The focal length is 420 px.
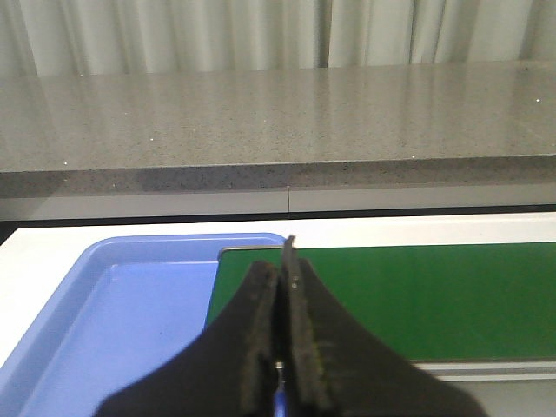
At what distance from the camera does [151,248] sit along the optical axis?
0.550m

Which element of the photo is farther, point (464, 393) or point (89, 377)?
point (89, 377)

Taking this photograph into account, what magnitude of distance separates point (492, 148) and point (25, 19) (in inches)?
44.31

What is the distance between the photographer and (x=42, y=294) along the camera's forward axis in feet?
1.681

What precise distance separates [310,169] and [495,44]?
881mm

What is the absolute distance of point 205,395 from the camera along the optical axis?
0.062m

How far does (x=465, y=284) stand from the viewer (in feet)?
1.312

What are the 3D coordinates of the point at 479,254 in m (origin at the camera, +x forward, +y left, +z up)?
(0.438, -0.205, -0.066)

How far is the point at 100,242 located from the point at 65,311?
111mm

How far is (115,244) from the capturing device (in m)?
0.549

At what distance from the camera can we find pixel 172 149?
66.1cm

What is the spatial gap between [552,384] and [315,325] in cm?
35.0

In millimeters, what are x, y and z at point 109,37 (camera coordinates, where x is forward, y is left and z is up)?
(1163, 457, 410)

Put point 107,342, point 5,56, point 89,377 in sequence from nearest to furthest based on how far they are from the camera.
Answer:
point 89,377 → point 107,342 → point 5,56

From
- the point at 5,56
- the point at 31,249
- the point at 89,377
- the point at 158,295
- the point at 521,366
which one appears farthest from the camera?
the point at 5,56

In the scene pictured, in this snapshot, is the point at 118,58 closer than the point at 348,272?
No

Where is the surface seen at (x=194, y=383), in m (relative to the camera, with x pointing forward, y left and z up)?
(0.065, 0.013, -0.029)

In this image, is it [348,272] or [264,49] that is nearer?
[348,272]

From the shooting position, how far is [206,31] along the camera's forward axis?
116.5 centimetres

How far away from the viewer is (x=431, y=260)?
0.434 meters

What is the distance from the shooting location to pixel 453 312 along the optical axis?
0.369 metres

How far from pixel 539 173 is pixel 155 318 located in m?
0.541
